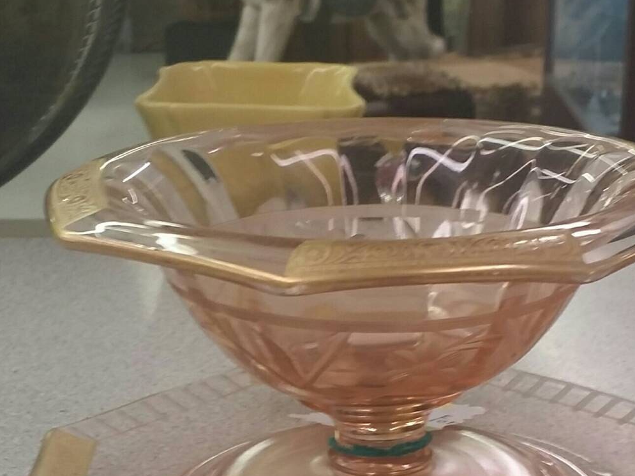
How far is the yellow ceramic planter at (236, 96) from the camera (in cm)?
116.7
